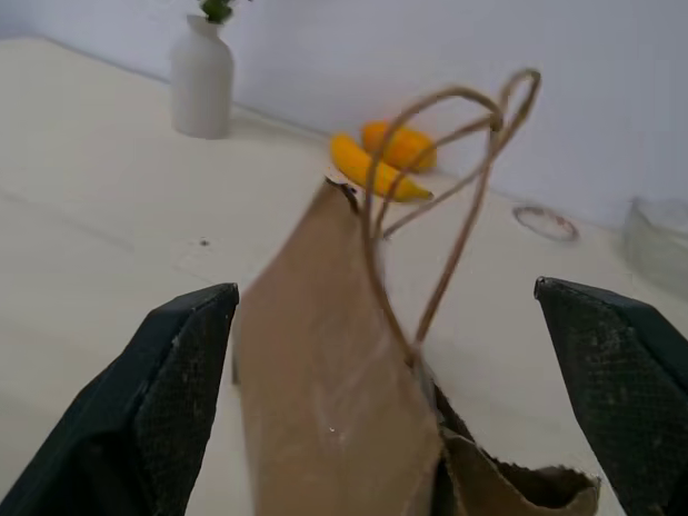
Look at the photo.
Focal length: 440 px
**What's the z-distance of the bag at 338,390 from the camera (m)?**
around 0.172 metres

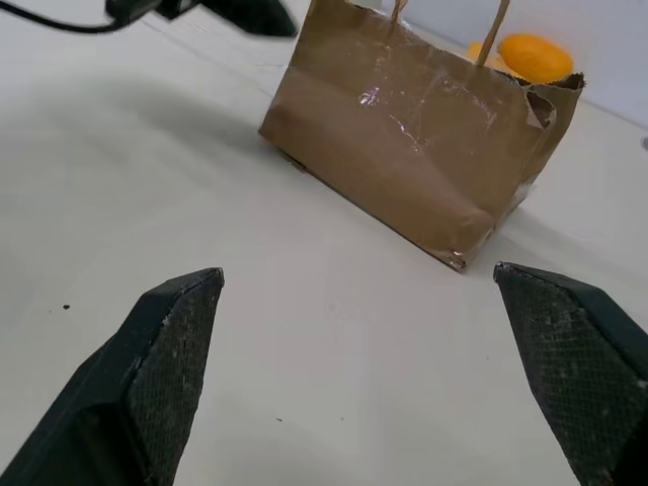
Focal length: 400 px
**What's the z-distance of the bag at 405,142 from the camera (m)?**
around 0.289 metres

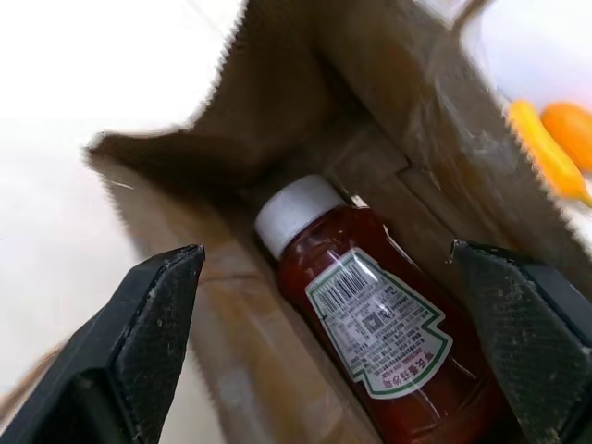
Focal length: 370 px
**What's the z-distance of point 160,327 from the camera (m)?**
around 0.072 metres

